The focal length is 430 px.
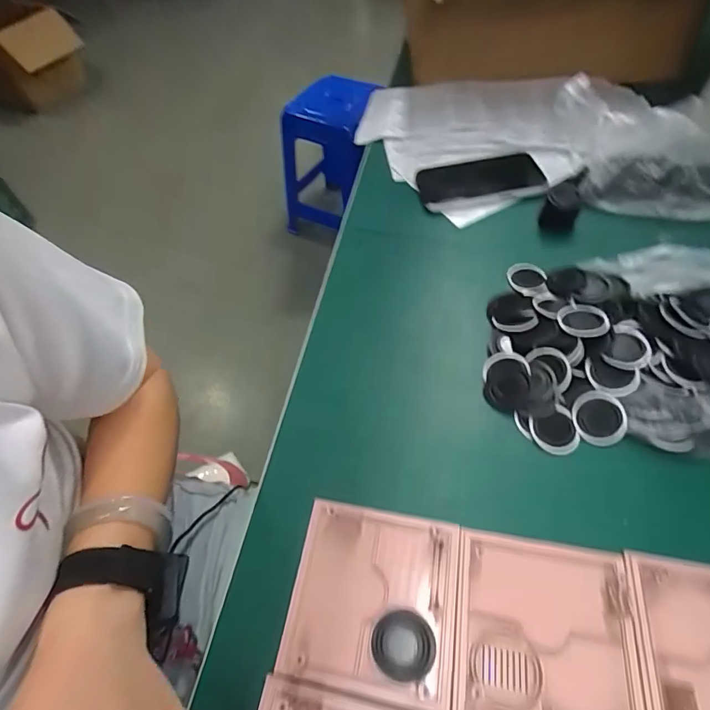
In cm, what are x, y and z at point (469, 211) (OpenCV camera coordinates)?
(13.6, -17.0, 50.8)

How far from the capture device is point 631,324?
369mm

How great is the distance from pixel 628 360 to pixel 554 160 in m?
0.321

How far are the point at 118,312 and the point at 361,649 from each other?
27.2cm

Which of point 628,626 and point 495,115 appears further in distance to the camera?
point 495,115

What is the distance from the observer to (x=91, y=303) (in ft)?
0.884

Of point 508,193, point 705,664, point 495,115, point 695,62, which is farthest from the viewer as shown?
point 695,62

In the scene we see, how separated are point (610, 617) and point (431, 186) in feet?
1.526

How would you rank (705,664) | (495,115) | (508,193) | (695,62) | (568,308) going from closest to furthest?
(705,664) < (568,308) < (508,193) < (495,115) < (695,62)

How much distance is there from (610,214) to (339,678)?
1.721ft

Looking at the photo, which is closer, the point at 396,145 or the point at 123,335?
the point at 123,335

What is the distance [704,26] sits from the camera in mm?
625

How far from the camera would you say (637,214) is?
49.8 cm

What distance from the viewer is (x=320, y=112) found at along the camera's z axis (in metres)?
1.318

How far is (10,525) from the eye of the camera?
19.2cm

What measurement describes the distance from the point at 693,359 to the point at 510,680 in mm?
283

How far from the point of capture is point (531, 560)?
11.49 inches

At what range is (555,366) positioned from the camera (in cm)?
36.7

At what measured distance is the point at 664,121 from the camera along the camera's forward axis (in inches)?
17.77

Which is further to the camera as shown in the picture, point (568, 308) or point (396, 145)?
point (396, 145)

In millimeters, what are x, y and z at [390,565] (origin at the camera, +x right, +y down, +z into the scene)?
(24, 146, 297)

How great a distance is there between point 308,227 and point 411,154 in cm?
114.4

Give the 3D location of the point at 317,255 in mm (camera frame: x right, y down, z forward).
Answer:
(-152, -405, 1737)
